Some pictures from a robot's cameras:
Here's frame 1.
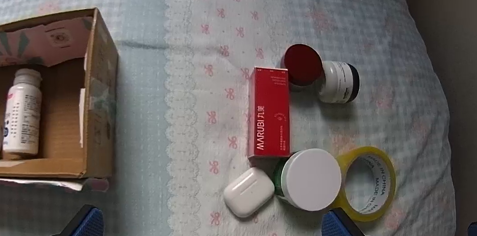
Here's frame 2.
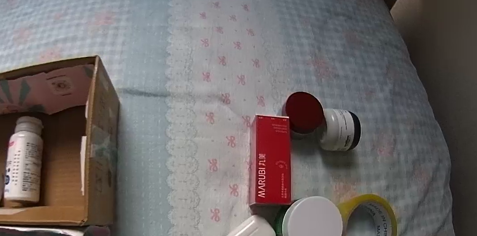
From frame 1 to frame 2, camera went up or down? up
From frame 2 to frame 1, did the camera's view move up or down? down
